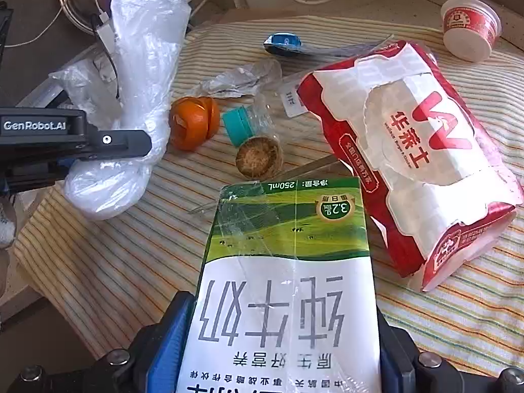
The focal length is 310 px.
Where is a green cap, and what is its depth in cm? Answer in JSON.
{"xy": [238, 126], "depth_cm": 23.5}
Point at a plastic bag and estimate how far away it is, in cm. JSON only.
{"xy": [150, 20], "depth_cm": 16.9}
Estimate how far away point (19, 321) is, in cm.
35.1
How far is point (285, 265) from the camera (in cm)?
10.6
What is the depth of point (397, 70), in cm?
17.1
